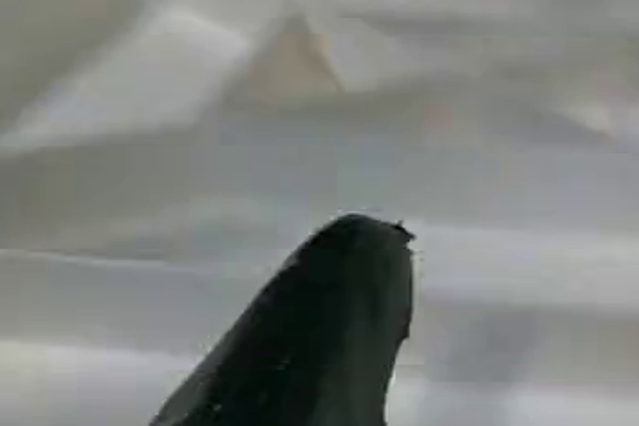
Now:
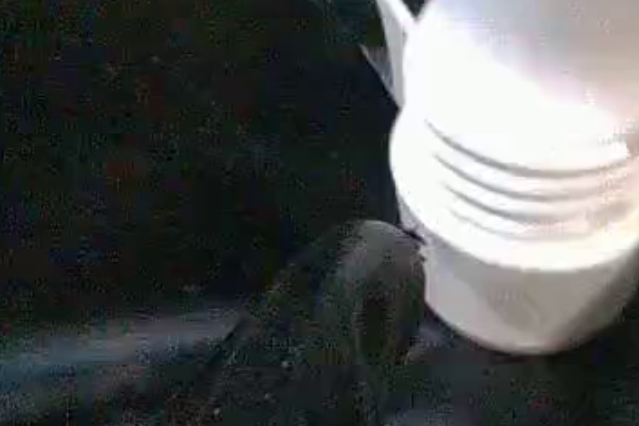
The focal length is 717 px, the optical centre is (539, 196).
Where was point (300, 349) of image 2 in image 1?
on the gripper
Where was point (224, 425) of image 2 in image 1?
on the gripper
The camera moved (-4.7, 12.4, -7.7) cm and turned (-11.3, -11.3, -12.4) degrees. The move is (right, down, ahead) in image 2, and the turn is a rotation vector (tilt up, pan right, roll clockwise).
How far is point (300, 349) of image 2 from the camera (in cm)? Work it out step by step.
In image 1: it moves with the camera, so can't triangulate
Depth: about 7.4 cm
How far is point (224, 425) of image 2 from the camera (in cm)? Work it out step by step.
In image 1: it moves with the camera, so can't triangulate
Depth: about 6.5 cm
